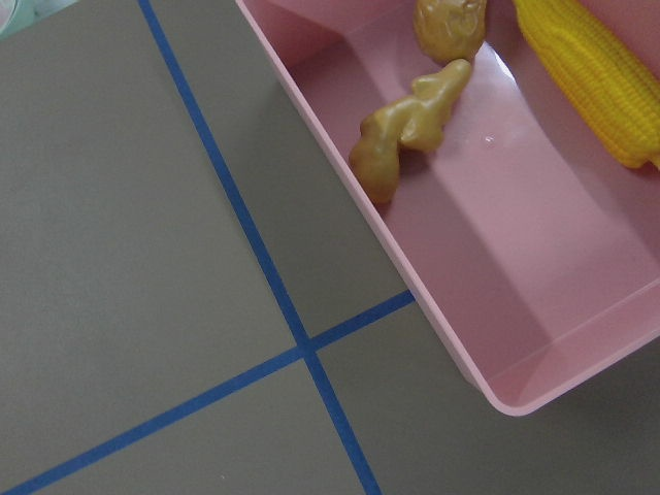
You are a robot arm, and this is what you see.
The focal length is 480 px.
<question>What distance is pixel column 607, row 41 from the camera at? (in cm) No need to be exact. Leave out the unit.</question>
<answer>34</answer>
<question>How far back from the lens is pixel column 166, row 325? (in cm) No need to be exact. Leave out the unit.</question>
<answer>37</answer>
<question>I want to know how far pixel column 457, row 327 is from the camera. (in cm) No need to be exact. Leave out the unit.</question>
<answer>34</answer>
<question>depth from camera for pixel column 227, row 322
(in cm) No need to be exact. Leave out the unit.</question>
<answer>36</answer>
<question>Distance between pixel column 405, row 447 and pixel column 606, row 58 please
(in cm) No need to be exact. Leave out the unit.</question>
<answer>30</answer>
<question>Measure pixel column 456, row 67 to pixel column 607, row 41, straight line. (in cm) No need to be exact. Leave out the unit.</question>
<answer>10</answer>
